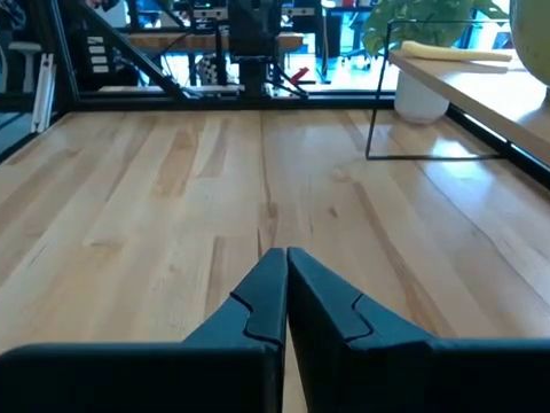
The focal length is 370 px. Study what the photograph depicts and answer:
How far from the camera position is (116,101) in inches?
27.46

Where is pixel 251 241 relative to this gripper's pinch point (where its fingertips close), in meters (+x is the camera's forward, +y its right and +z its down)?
(0.255, -0.028, 0.016)

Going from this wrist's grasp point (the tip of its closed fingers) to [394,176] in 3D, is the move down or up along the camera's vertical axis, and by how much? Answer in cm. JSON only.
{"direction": "up", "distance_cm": 5.8}

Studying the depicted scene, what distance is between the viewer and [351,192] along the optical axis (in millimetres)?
453

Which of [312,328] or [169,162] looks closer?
[312,328]

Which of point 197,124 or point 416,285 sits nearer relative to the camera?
point 416,285

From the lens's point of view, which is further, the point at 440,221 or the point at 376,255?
the point at 440,221

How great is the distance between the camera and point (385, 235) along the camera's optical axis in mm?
381

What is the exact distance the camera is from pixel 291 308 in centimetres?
9.4

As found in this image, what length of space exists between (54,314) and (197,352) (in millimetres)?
301

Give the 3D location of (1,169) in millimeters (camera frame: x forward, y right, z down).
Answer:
(486, -373, -51)

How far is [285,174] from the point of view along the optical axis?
48.7cm

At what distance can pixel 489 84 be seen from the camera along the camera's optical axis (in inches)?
12.73

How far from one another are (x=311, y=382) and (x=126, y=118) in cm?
68.2

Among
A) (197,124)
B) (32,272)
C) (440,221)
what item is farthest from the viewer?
(197,124)

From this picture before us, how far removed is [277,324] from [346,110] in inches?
27.81

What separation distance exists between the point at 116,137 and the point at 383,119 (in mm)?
464

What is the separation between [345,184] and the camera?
46.9 cm

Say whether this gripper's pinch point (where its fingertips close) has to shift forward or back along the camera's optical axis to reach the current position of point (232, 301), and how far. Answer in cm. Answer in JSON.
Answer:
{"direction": "back", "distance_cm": 3.8}

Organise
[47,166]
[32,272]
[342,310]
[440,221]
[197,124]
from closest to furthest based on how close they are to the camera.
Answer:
[342,310] < [32,272] < [440,221] < [47,166] < [197,124]

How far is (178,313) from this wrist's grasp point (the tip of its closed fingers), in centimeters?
20.3

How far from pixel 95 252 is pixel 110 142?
28.6 cm

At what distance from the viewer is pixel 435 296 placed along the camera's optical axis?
30.9cm

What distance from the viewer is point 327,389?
72mm

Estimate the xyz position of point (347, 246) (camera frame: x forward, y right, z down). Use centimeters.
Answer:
(36.4, 7.0, 3.8)

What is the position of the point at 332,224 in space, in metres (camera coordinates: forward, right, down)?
(0.394, 0.060, 0.019)

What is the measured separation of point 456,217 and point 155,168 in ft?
1.232
